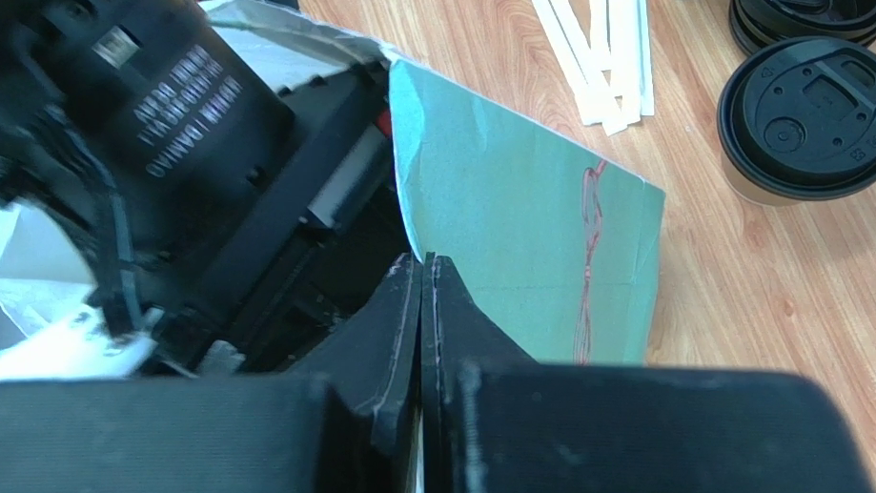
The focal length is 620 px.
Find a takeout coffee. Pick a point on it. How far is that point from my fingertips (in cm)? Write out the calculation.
Where the fingertips would meet: pixel (418, 270), depth ≈ 14.9 cm
Takeout coffee: pixel (814, 119), depth ≈ 31.1 cm
Forward = object depth - fingertip depth = 31.1 - 14.9 = 16.2 cm
Right of the fingertips ≈ 20.1 cm
Down from the fingertips ≈ -5.8 cm
Straight-line distance = √(forward² + right² + down²) = √(16.2² + 20.1² + (-5.8)²) = 26.5 cm
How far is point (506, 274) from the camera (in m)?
0.196
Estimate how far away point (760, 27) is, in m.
0.374
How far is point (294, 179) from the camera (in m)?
0.145
